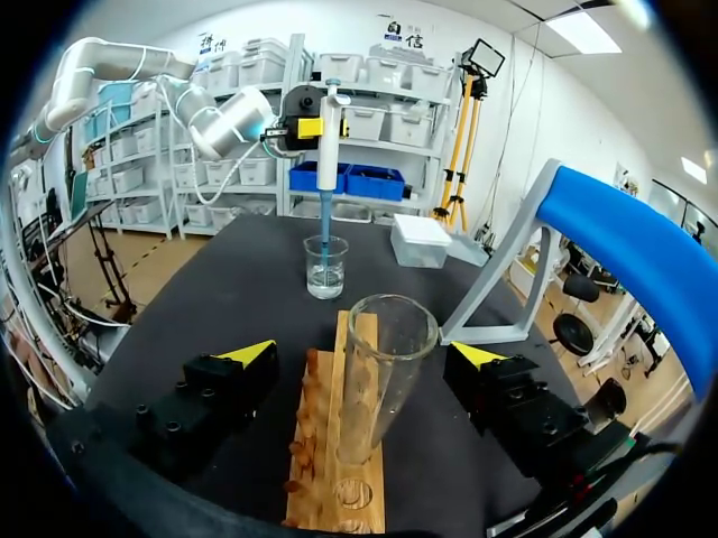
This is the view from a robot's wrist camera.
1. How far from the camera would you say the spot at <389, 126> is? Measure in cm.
145.2 centimeters
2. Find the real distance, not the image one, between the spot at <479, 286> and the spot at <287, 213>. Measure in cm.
176.2 centimeters
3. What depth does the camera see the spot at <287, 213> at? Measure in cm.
180.2 centimeters
